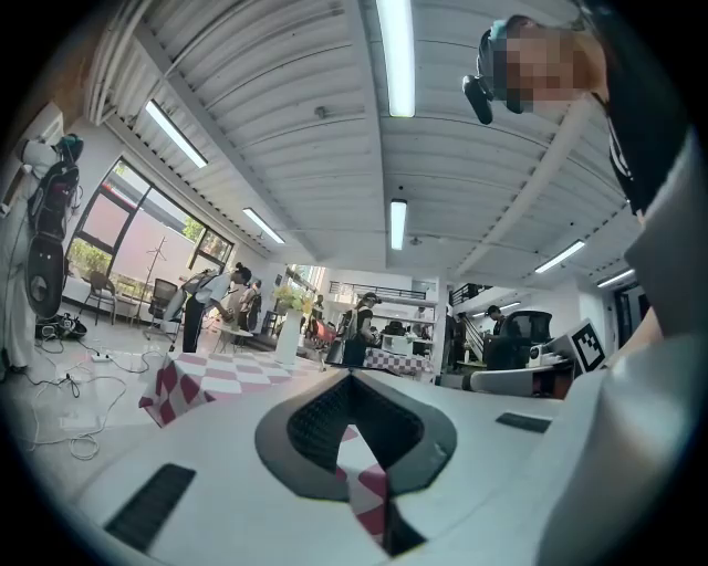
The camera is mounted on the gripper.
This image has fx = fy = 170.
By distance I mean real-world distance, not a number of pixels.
How far does the point at column 431, row 194 sit from the point at column 389, row 158? ~2.6 ft
How far does the point at column 396, row 140 sit from the point at column 343, row 195? ~3.9 ft
How far does the point at column 459, row 190 sit from the point at column 387, row 352? ~8.0 ft
What's the distance to the point at column 343, row 195 from the camera position? ~8.1 ft
Could you estimate how far the point at column 350, row 215 is from the camera? ~9.6 ft
Is the point at column 396, row 140 nearer to the camera than the point at column 459, row 190, or the other way round? the point at column 396, row 140
